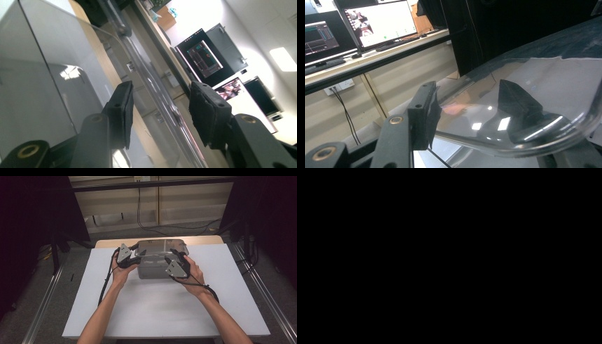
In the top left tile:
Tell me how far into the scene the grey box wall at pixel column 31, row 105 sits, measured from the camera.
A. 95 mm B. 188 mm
B.
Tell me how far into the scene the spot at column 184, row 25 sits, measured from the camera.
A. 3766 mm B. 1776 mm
A.
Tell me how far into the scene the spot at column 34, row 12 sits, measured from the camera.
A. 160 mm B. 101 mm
A.
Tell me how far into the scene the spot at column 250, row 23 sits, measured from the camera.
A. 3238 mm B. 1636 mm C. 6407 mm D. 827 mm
A.
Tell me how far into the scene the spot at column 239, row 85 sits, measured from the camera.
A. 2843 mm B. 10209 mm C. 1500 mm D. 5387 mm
C.
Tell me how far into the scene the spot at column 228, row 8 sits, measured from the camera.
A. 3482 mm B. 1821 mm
A.
